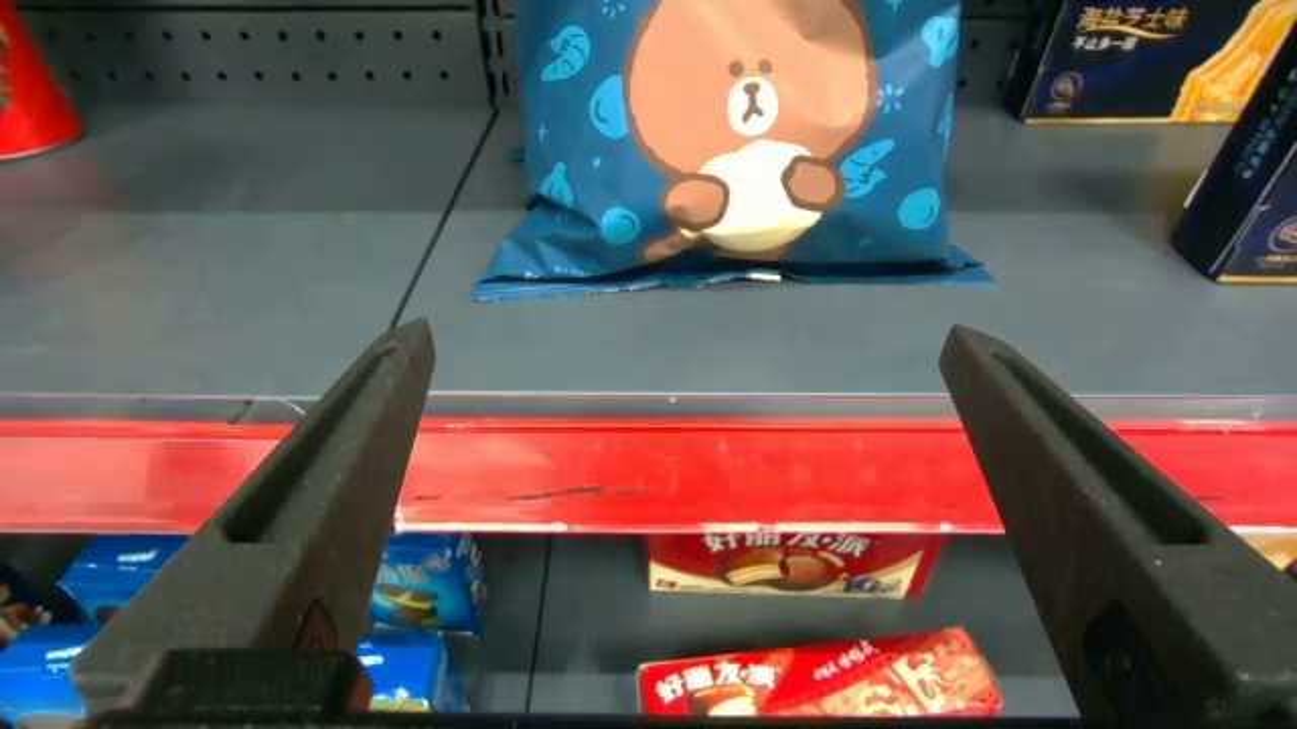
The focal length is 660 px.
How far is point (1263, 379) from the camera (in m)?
0.236
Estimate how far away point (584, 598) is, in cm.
63.1
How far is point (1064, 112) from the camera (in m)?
0.429
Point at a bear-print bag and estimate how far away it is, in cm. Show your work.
Location: (740, 120)
Endpoints: (523, 150), (948, 131)
Apparent span = √((948 − 523)² + (150 − 131)²) = 425 px
Physical span ≈ 17.3 cm
Distance = focal length × physical span / apparent span = 660 × 17.3 / 425 = 26.9 cm
